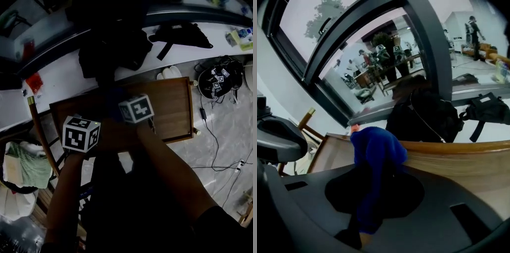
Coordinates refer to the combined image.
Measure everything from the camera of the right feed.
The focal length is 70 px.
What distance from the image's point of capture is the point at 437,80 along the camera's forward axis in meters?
0.288

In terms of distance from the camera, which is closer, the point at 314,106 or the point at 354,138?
the point at 354,138

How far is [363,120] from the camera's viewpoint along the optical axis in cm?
69.7

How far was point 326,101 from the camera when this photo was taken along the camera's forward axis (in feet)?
1.983

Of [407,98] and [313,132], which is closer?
[313,132]

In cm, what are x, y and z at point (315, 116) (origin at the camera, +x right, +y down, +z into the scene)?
(-61.4, -9.2, 51.3)

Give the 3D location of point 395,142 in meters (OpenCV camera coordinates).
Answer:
(0.017, 0.022, 0.104)

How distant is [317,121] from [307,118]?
0.423m

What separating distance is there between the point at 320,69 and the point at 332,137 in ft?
1.921

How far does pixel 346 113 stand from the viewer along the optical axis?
81.7cm

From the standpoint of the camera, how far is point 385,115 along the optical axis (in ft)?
1.924

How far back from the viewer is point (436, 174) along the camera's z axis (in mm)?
83

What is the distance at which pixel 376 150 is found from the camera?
95 mm

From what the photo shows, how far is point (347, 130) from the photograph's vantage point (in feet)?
2.610

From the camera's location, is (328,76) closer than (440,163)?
No

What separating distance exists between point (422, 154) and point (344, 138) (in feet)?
0.640

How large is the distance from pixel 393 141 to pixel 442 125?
13.77 inches
